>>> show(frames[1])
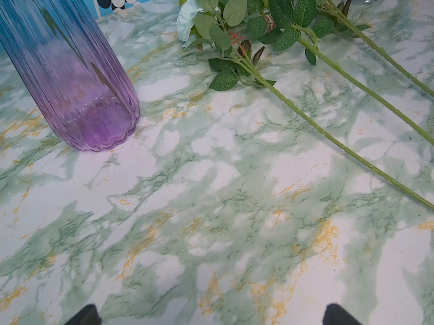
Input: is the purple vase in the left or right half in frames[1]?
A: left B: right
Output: A
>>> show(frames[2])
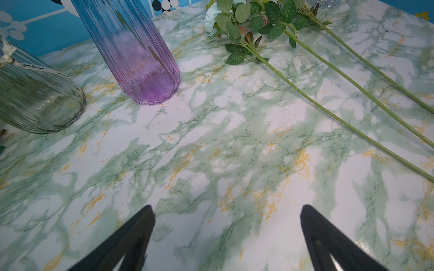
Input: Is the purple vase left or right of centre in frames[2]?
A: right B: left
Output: B
